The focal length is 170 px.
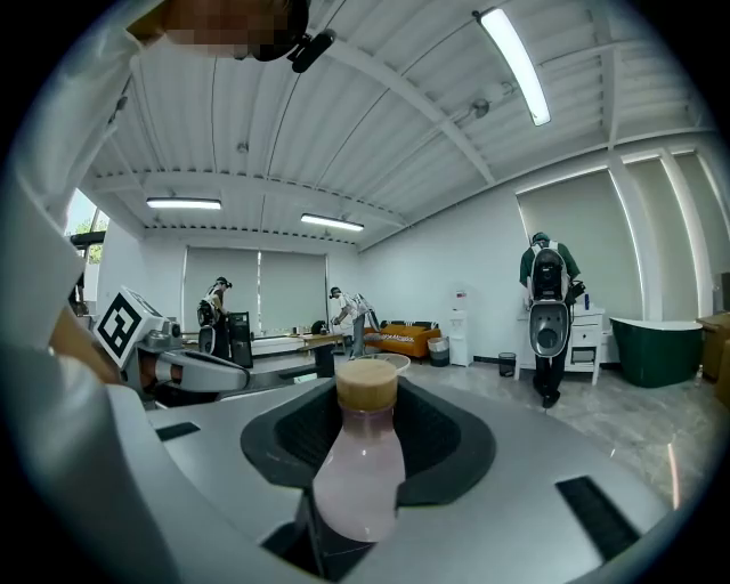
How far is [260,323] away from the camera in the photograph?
380.8 centimetres

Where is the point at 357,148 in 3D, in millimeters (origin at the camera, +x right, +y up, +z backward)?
(-103, 1763, -1772)

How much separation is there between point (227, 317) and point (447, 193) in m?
4.524

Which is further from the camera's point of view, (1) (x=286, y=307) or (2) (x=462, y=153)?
(1) (x=286, y=307)

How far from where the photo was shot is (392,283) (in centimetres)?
419.1

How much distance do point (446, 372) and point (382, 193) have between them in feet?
10.198

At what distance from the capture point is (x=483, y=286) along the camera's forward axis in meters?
2.510

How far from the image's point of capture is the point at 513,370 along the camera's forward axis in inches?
67.86

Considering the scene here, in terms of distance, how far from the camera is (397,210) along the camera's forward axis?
10.958 feet

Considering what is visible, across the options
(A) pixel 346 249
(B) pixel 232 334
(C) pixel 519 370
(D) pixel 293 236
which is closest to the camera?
(C) pixel 519 370

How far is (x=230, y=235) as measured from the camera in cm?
333.3

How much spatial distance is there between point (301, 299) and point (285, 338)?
108.6cm

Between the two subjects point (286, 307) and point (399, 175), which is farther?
point (286, 307)

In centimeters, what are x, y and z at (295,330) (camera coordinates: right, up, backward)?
(-183.0, -101.8, -427.1)

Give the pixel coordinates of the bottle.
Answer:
(363, 456)

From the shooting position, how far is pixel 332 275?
15.581ft

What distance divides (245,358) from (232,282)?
1.893 meters

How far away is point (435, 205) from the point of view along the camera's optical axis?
2.947 m
